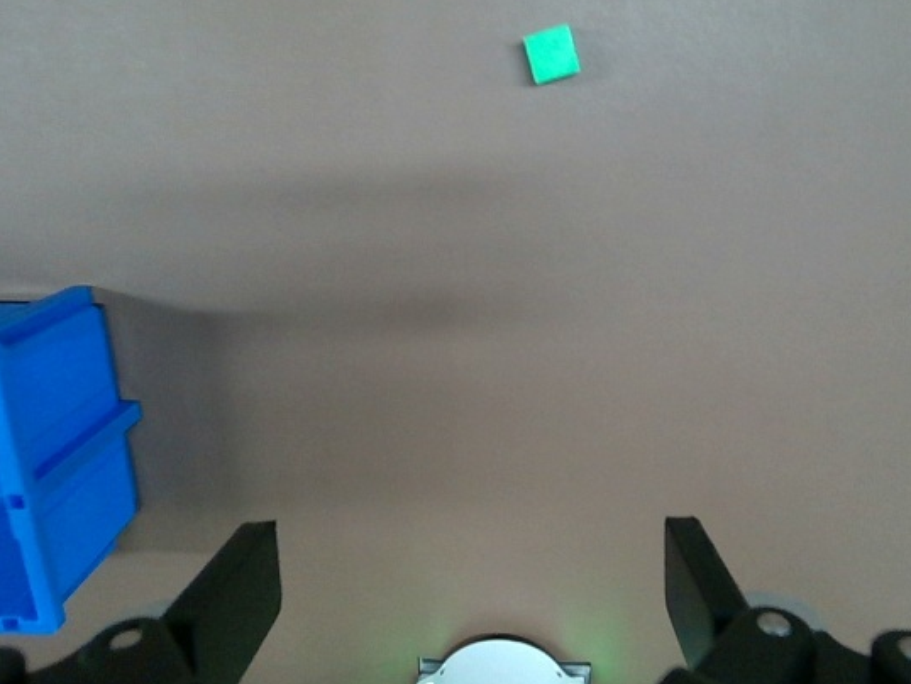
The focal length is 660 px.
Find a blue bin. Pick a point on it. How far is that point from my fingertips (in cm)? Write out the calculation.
Where the fingertips would meet: pixel (472, 530), depth ≈ 16.4 cm
Blue bin: pixel (49, 417), depth ≈ 52.7 cm
Forward = object depth − fingertip depth = 52.7 − 16.4 = 36.3 cm
Right of the fingertips ≈ -36.7 cm
Down from the fingertips ≈ 4.2 cm
Total distance = √(forward² + right² + down²) = √(36.3² + (-36.7)² + 4.2²) = 51.8 cm
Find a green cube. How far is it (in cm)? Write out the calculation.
Pixel: (551, 48)
Edge pixels: (545, 29), (557, 78)
Span in pixels = √((557 − 545)² + (78 − 29)²) = 50 px
Real span ≈ 3.7 cm
Depth = focal length × real span / span in pixels = 660 × 3.7 / 50 = 48.8 cm
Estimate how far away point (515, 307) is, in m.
0.582
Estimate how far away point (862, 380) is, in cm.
58.7
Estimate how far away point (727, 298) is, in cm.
57.0
